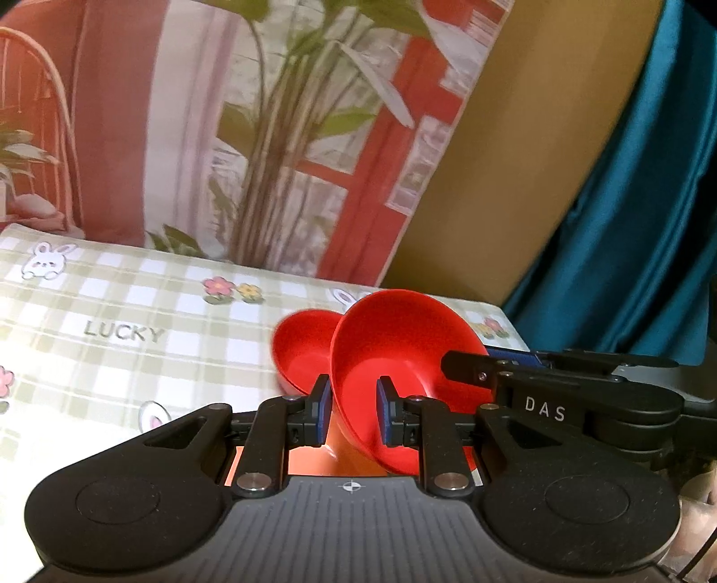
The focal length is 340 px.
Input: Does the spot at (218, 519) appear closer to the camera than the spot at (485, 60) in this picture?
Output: yes
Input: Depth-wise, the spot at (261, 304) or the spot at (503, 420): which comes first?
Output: the spot at (503, 420)
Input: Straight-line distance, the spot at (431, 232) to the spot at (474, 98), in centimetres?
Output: about 21.9 cm
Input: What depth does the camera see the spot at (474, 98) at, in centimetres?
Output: about 36.6 cm
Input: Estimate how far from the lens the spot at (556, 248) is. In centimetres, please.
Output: about 55.3 cm
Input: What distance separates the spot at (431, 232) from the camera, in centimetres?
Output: about 50.4 cm
